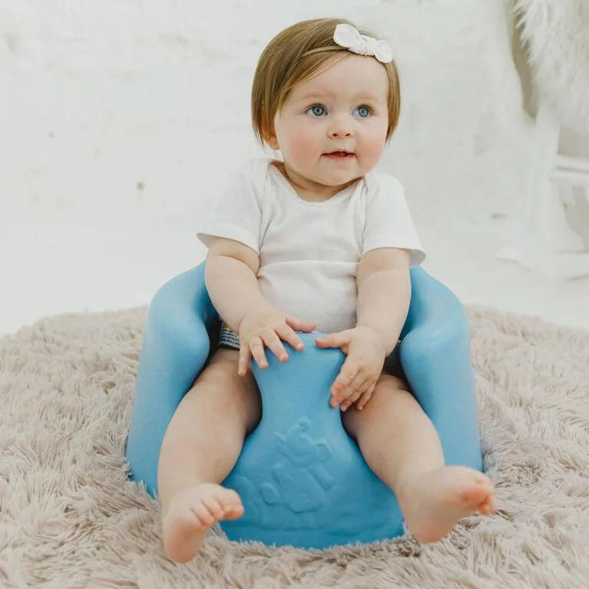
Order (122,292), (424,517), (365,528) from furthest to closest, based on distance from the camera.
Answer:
(122,292) → (365,528) → (424,517)

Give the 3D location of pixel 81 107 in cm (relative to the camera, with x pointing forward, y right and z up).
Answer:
(224, -59, 52)

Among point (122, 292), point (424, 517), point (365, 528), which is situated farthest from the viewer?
point (122, 292)

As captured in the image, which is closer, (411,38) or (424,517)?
(424,517)

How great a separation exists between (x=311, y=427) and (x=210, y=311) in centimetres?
31

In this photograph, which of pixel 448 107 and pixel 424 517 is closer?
pixel 424 517

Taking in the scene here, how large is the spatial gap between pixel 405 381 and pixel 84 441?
45cm

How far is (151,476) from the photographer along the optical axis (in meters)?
1.03

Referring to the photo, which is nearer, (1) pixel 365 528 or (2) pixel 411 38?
(1) pixel 365 528

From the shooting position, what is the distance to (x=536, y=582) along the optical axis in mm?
843

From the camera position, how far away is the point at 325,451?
3.01ft

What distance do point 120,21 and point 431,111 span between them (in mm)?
886

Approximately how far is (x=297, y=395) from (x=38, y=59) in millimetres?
1615

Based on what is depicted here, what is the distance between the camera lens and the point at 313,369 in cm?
94

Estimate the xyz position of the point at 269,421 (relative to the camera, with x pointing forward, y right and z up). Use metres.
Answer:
(0.95, -0.03, -0.15)

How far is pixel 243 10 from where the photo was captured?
7.30ft

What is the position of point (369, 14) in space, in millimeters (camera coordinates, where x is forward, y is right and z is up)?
(2209, 204, 758)

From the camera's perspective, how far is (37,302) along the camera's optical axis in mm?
1945

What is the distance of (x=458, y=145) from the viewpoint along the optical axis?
7.55 feet

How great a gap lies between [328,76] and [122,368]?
2.14 feet

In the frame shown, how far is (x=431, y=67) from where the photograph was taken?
7.38 feet

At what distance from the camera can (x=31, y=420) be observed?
120cm

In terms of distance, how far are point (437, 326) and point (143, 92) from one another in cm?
149
